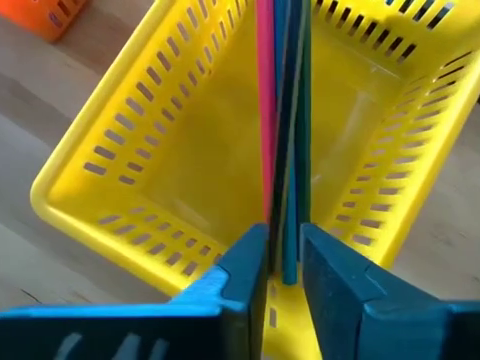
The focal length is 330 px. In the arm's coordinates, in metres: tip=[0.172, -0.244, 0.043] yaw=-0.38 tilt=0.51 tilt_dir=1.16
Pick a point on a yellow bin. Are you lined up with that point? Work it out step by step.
Yellow bin: pixel (146, 188)
Going straight down, the gripper lands at: (275, 232)
Offset right in the picture ≈ -0.065 m
Offset up in the picture ≈ 0.022 m
Picture right, in the arm's axes = (cos(yaw), sin(yaw)) = (cos(-0.38), sin(-0.38)) = (0.929, -0.371)
Picture up, in the arm's axes = (-sin(yaw), cos(yaw)) = (0.371, 0.929)
Move = offset right × picture right + offset up × picture up = -0.065 × (0.929, -0.371) + 0.022 × (0.371, 0.929) = (-0.052, 0.045) m
Goal = tip + move = (0.172, -0.244) + (-0.052, 0.045) = (0.120, -0.199) m
Length of the move = √((-0.052)² + 0.045²) = 0.069 m
Lined up (within 0.02 m)? 0.069 ≥ 0.02, so no
